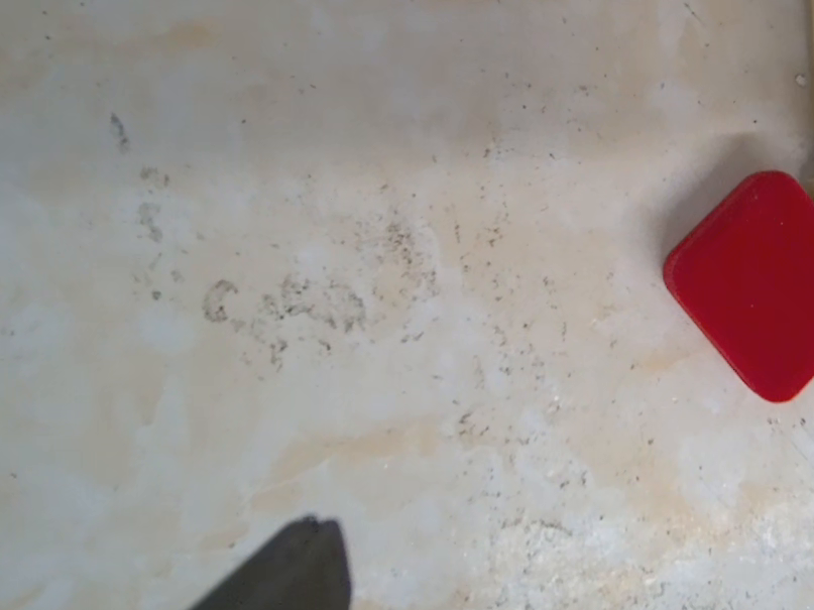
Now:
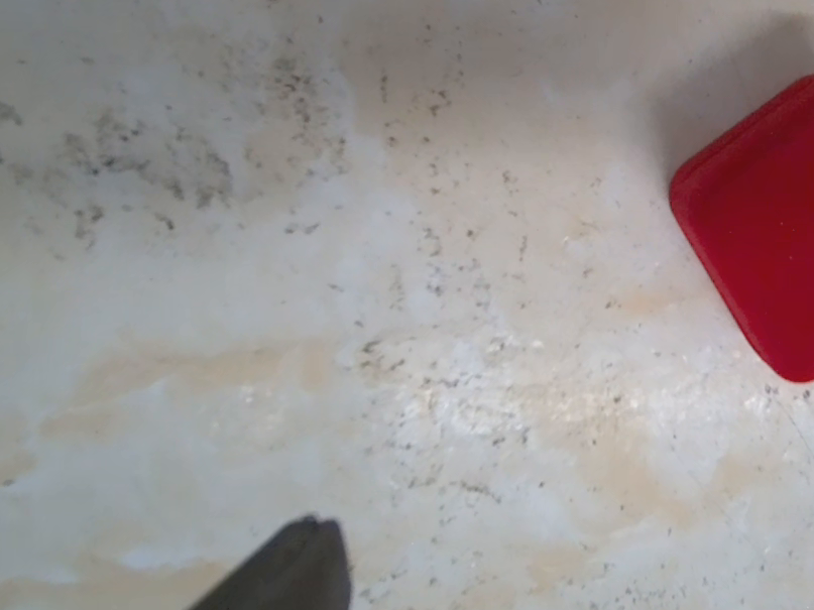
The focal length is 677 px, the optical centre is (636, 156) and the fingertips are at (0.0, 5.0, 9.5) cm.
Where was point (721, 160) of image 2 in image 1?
[690, 244]
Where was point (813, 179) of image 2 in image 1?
[759, 247]
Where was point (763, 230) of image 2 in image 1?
[728, 288]
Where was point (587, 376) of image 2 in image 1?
[624, 424]
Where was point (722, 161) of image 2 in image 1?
[691, 245]
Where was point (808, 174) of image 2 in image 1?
[753, 244]
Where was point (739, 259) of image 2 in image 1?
[715, 314]
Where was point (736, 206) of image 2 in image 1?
[704, 274]
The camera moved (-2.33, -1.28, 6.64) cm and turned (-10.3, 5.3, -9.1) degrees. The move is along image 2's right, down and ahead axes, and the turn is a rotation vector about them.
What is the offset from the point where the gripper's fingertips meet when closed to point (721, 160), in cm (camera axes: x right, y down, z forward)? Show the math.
Match in image 1: (690, 244)
Lens distortion: small
With the camera's turn undone = (690, 244) rotated by (10.3, -5.3, 9.1) degrees = (622, 125)
Shift in x = 622 - 721 = -99 px
Pixels from centre = 622 - 636 = -14 px
Depth = (focal length × move right - pixels from centre × move ahead) / shift = (677 × (-2.33) - (-14) × 6.64) / (-99) = (-1577.41 - (-92.96)) / (-99) = -1484.45 / (-99) = 15.0 cm
Right of the camera = (x - centre x) × depth / focal length = (721 - 636) × 15.0 / 677 = 1.9 cm
Down from the camera = (y - centre y) × depth / focal length = (160 - 156) × 15.0 / 677 = 0.1 cm
Offset = (right, down, depth) - fingertips = (1.9, 0.1, 15.0) - (0.0, 5.0, 9.5) = (1.9, -4.9, 5.5) cm
Is that point where the fingertips would close? no
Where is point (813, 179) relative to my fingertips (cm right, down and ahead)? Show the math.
Match in image 1: (759, 247)
Lens distortion: small
With the camera's turn undone = (759, 247) rotated by (10.3, -5.3, 9.1) degrees = (688, 138)
Shift in x = 688 - 813 = -125 px
Pixels from centre = 688 - 636 = 52 px
Depth = (focal length × move right - pixels from centre × move ahead) / shift = (677 × (-2.33) - 52 × 6.64) / (-125) = (-1577.41 - 345.28) / (-125) = -1922.69 / (-125) = 15.4 cm
Right of the camera = (x - centre x) × depth / focal length = (813 - 636) × 15.4 / 677 = 4.0 cm
Down from the camera = (y - centre y) × depth / focal length = (179 - 156) × 15.4 / 677 = 0.5 cm
Offset = (right, down, depth) - fingertips = (4.0, 0.5, 15.4) - (0.0, 5.0, 9.5) = (4.0, -4.5, 5.9) cm
Is that point where the fingertips would close? no
